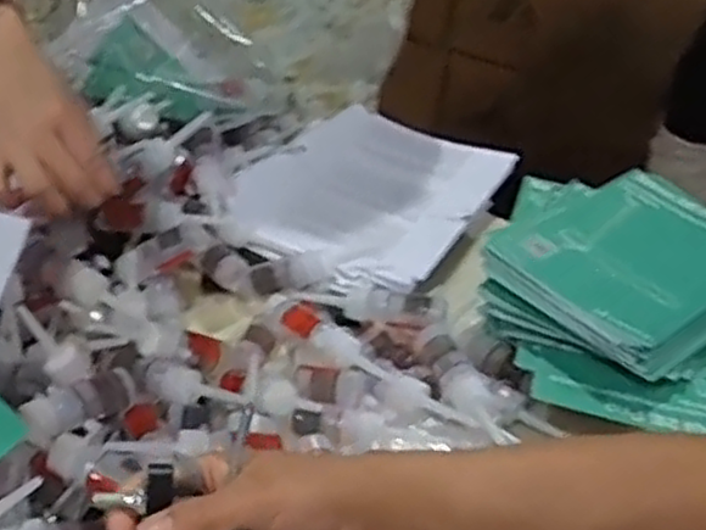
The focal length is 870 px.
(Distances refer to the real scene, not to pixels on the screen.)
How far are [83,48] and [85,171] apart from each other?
20.1 centimetres

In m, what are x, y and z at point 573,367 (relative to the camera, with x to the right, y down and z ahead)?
(0.141, 0.068, 0.597)

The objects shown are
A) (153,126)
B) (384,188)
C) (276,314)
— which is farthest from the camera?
(384,188)

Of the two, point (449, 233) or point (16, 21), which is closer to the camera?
point (16, 21)

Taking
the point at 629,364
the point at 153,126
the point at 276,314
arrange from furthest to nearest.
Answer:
the point at 153,126 → the point at 276,314 → the point at 629,364

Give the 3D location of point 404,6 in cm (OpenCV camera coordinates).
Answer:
(4.7, -25.7, 91.8)

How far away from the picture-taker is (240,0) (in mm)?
809

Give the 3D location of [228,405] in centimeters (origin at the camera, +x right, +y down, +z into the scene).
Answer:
(-7.9, 8.8, 53.9)

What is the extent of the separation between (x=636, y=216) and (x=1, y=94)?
0.459 m

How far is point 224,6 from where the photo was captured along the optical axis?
2.645 feet

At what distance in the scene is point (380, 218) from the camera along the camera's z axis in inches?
29.27

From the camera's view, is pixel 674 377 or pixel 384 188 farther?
pixel 384 188

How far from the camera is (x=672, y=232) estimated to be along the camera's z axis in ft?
2.218

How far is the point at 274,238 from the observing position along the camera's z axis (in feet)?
2.324

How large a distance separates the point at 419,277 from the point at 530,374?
12.4 cm

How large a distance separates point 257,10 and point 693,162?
3.056 ft

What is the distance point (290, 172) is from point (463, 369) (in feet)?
0.881

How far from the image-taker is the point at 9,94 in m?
0.558

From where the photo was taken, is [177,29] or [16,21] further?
[177,29]

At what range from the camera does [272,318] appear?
0.637 m

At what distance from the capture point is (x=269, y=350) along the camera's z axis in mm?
621

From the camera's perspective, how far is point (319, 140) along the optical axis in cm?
81.6

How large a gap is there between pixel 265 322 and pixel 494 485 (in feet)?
0.833
